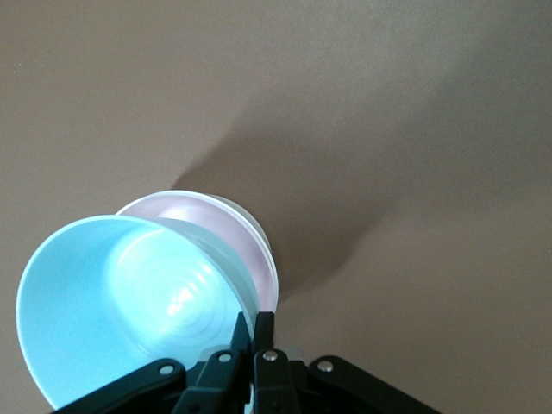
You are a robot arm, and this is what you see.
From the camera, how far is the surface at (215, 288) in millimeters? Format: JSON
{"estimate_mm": 196}
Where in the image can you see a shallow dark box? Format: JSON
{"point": null}
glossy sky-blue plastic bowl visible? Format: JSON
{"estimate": true}
